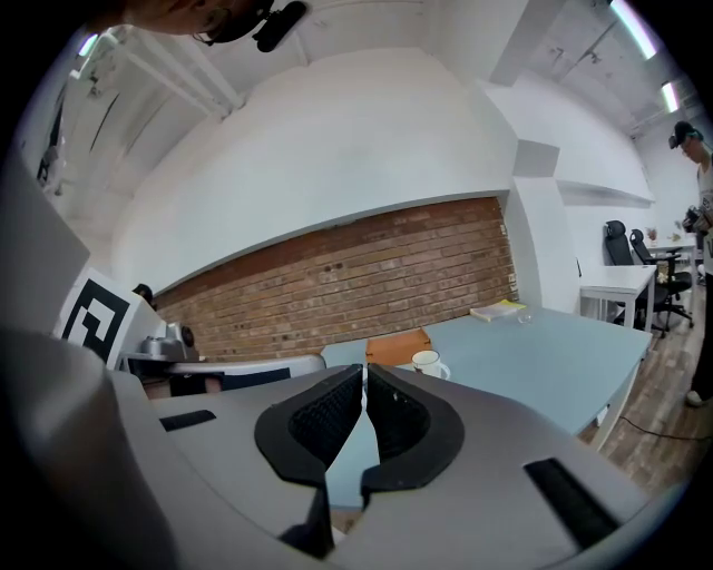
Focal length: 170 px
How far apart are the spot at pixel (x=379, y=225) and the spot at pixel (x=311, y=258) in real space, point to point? About 17.0 in
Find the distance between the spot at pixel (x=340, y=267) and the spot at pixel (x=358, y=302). About 8.6 in
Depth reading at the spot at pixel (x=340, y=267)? About 36.8 in
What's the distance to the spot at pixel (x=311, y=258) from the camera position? About 37.3 in
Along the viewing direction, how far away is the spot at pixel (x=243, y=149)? About 32.2 in
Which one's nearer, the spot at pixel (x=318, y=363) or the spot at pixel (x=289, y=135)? The spot at pixel (x=318, y=363)
